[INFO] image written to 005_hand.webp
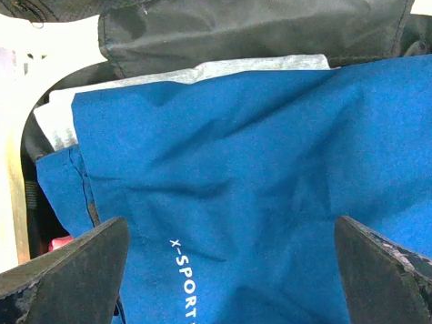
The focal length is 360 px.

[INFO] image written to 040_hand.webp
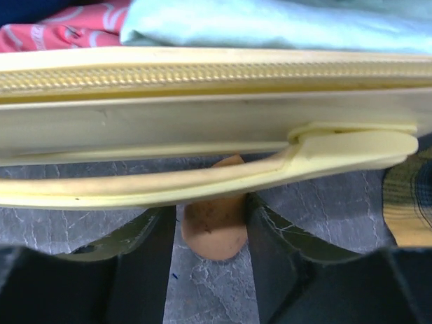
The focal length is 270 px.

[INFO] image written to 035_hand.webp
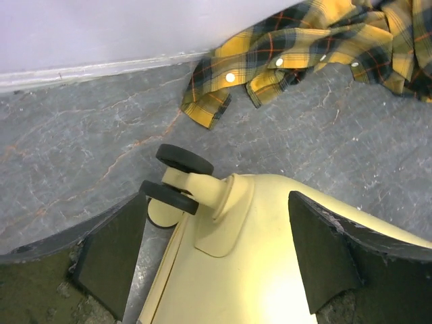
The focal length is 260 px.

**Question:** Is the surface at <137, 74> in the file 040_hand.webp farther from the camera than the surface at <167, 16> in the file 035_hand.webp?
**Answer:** No.

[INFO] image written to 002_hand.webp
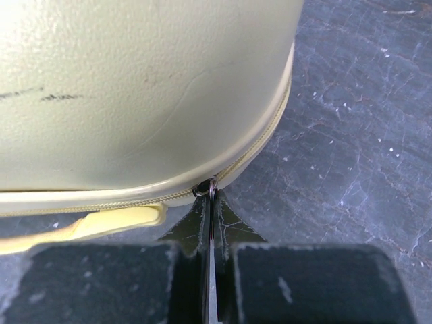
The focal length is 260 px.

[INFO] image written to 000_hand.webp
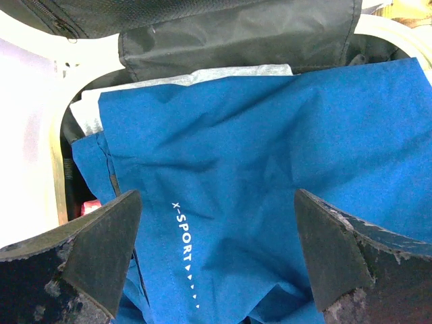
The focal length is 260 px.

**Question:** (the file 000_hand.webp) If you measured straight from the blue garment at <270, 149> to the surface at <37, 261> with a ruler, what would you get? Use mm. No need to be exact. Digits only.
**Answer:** 207

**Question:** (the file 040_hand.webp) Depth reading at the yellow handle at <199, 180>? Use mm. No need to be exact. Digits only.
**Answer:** 96

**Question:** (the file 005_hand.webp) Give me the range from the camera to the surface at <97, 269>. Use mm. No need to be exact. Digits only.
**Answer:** 116

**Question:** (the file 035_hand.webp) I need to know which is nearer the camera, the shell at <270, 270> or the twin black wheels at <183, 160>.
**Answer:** shell

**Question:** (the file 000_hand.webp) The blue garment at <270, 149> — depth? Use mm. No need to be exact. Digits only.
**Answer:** 246

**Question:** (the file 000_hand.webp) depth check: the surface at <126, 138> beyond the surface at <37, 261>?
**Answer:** Yes.

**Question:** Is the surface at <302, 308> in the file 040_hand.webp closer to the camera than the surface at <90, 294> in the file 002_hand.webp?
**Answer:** No.

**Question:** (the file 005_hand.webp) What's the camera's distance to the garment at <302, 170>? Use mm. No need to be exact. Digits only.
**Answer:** 247

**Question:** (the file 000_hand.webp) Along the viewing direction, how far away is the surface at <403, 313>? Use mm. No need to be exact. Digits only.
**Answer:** 64

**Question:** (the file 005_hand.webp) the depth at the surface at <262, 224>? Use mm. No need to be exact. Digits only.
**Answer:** 259

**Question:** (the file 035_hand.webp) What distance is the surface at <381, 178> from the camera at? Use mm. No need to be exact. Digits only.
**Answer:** 489

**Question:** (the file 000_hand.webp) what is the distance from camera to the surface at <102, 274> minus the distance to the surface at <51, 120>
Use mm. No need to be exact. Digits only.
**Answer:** -176

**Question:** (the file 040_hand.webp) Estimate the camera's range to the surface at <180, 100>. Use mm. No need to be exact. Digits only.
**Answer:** 70

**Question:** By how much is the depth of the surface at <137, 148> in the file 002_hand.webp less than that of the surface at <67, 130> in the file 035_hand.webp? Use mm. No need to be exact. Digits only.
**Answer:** 298

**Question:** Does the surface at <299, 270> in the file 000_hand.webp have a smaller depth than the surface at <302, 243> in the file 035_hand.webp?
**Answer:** No.

